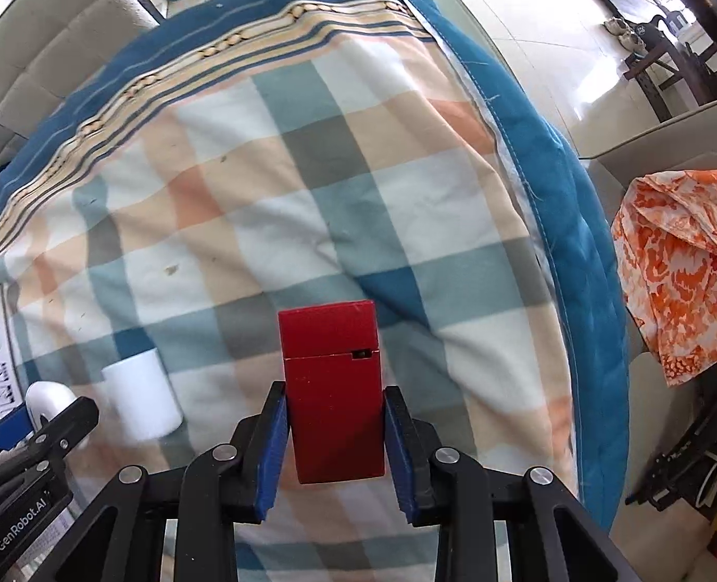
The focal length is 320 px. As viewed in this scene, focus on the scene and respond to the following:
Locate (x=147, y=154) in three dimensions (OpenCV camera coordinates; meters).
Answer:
(-0.109, -0.075, 0.131)

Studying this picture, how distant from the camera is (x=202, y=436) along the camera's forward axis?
14.0 centimetres

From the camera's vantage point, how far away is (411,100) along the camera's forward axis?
0.391 feet

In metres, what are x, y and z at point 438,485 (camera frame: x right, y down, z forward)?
(0.020, 0.047, 0.066)

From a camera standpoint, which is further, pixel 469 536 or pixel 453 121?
pixel 453 121

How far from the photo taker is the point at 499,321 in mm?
125

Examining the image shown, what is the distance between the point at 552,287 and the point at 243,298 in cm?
13.7

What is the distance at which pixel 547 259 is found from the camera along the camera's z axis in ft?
0.40

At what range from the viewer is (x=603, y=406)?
0.12 metres

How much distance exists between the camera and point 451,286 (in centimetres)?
12.7

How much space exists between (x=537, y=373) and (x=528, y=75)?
126.7 centimetres

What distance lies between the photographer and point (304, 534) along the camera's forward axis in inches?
5.40

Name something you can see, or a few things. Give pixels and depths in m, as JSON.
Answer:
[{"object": "red box", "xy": [332, 389], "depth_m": 0.103}]

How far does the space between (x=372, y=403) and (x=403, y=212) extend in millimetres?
74

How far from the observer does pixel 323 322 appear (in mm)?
105

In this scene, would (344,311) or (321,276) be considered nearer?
(344,311)

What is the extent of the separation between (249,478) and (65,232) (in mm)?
199
